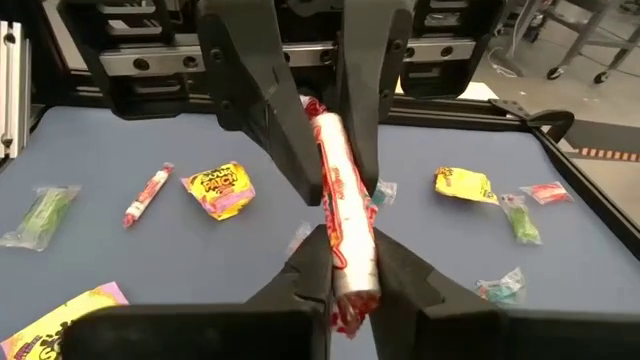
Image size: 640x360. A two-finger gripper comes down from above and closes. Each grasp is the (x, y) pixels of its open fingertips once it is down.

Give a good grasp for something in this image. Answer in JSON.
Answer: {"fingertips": [[485, 274], [512, 312]]}

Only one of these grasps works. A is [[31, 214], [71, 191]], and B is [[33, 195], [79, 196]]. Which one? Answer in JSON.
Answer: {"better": "B", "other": "too_narrow"}

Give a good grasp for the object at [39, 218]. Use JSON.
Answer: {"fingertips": [[18, 213], [72, 215]]}

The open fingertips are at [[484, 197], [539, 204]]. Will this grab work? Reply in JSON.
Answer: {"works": false, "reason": "blocked"}

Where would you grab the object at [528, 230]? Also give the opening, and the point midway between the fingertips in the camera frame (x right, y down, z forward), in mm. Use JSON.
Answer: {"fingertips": [[506, 192], [533, 245]], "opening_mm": 83, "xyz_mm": [242, 44, 398]}

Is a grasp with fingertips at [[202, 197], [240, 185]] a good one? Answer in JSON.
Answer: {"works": false, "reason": "too_narrow"}

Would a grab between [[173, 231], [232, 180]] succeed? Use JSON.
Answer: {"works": false, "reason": "finger_hits_object"}

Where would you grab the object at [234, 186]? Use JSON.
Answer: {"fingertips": [[184, 205], [256, 178]]}

